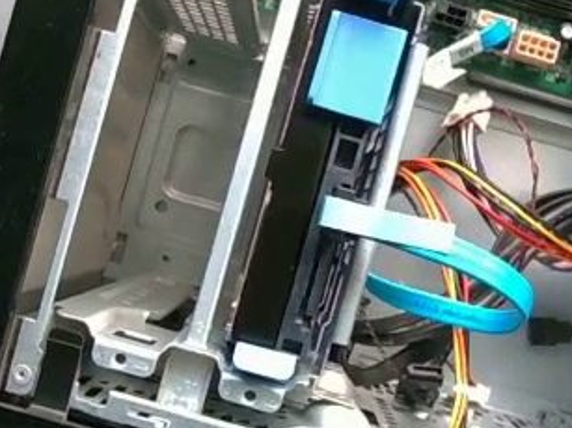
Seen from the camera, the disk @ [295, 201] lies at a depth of 0.201 m.
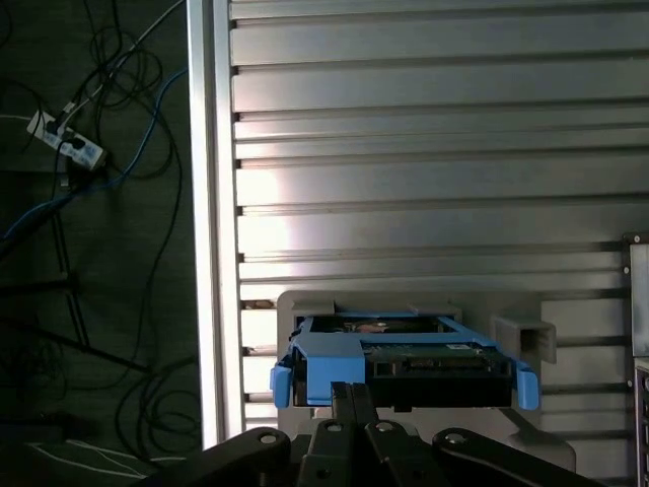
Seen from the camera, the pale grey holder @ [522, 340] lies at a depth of 0.317 m.
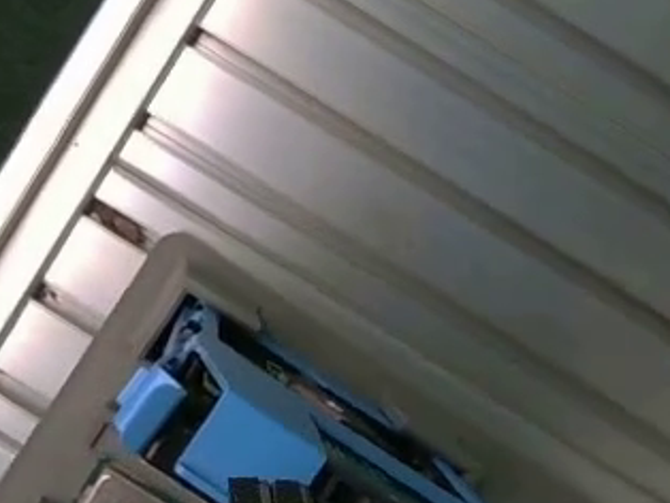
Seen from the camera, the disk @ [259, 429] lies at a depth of 0.182 m.
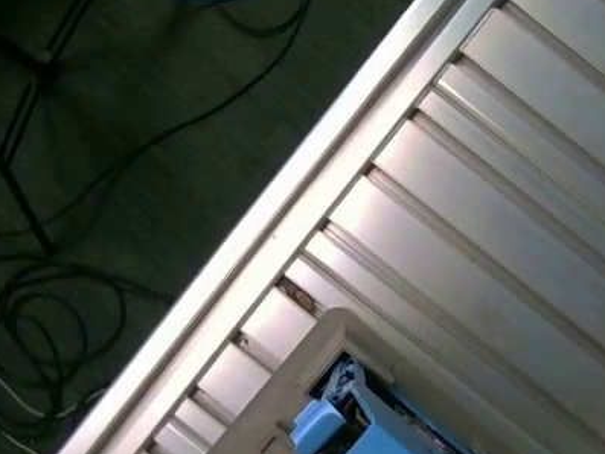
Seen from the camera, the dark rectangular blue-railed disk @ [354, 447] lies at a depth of 0.174 m.
